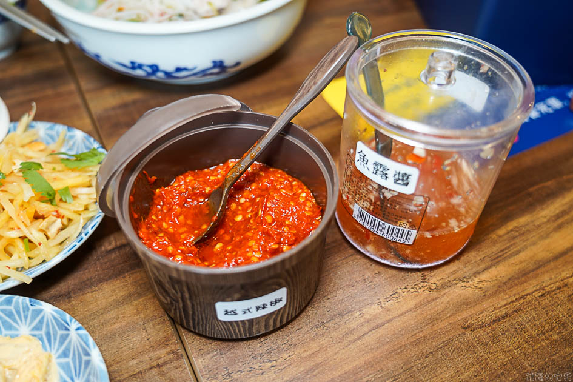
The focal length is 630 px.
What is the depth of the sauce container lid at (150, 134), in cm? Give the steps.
Edges: (98, 206), (235, 98)
Real span parallel to the image plane ~ 8.1 cm
Span in the image = sqrt((235 - 98)**2 + (206 - 98)**2) = 174 px
Depth = focal length * real span / span in the image = 630 * 8.1 / 174 = 29.3 cm
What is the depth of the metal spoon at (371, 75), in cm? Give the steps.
Edges: (354, 11), (390, 156)
Real span parallel to the image plane ~ 7.6 cm
Span in the image = sqrt((390 - 354)**2 + (156 - 11)**2) = 149 px
Depth = focal length * real span / span in the image = 630 * 7.6 / 149 = 32.1 cm
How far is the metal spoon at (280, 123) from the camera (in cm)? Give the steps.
Edges: (355, 35), (193, 241)
Real span parallel to the image plane ~ 13.1 cm
Span in the image = sqrt((355 - 193)**2 + (241 - 35)**2) = 262 px
Depth = focal length * real span / span in the image = 630 * 13.1 / 262 = 31.5 cm
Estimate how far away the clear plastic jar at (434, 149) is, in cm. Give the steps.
Edges: (434, 30), (434, 266)
Real span parallel to the image plane ~ 11.9 cm
Span in the image = 266 - 30 = 236 px
Depth = focal length * real span / span in the image = 630 * 11.9 / 236 = 31.8 cm
